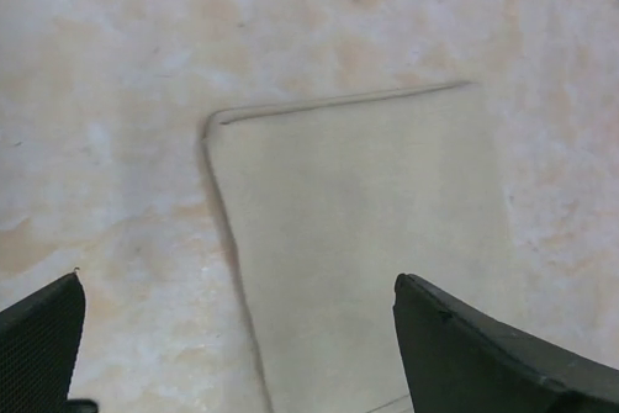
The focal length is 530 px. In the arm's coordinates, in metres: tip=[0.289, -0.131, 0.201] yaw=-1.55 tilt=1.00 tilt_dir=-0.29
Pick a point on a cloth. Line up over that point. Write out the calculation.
Cloth: pixel (359, 189)
Where the gripper would land: (102, 269)
Gap right in the image ≈ 0.187 m
Gap up in the image ≈ 0.057 m
Image right, in the arm's axes = (cos(yaw), sin(yaw)) = (cos(-1.55), sin(-1.55)) = (0.021, -1.000)
Image up, in the arm's axes = (-sin(yaw), cos(yaw)) = (1.000, 0.021)
Move = gap right * image right + gap up * image up = 0.187 * (0.021, -1.000) + 0.057 * (1.000, 0.021) = (0.061, -0.186) m
Target = tip + move = (0.289, -0.131) + (0.061, -0.186) = (0.350, -0.317) m
Distance to move = sqrt(0.061^2 + (-0.186)^2) = 0.196 m
Already lined up (within 0.02 m)? 0.196 >= 0.02, so no
